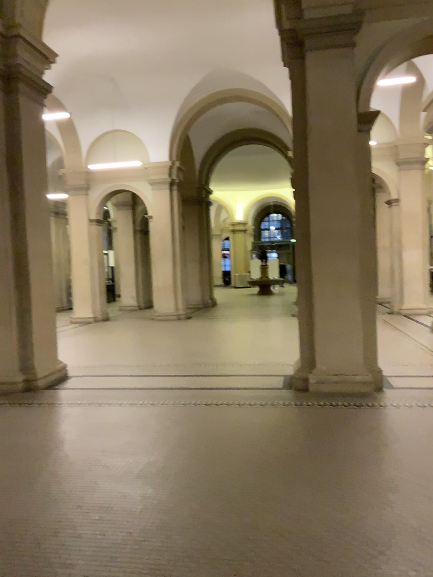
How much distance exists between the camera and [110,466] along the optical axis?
365cm

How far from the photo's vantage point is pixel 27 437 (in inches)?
171

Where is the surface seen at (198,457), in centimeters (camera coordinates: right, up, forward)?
(-13, -137, 376)

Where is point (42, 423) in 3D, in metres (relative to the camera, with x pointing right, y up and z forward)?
(-1.69, -1.38, 4.70)

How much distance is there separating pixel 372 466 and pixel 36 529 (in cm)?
231

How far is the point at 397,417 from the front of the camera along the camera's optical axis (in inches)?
181

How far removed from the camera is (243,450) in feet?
12.7

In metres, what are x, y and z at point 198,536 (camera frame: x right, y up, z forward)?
(-0.09, -1.41, 2.67)

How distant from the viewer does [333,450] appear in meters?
3.83

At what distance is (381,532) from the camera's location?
8.71ft

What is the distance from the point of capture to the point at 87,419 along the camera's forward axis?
477 cm

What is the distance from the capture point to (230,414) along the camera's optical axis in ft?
15.8

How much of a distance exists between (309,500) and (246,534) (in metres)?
0.55

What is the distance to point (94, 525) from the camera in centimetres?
282
